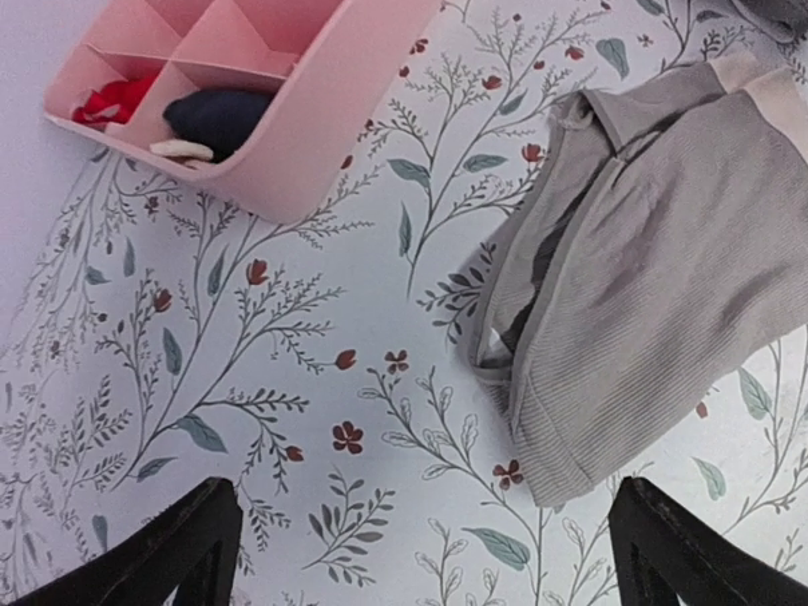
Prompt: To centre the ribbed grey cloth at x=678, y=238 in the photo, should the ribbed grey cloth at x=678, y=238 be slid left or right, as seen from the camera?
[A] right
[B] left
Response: B

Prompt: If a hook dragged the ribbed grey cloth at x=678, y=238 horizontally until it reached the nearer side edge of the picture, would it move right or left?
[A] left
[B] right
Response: B

